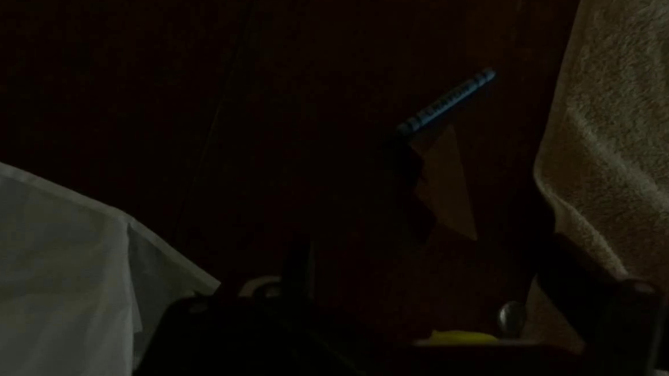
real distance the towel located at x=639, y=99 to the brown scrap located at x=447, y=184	16.1 cm
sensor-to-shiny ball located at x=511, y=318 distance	24.1 cm
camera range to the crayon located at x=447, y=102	24.2 cm
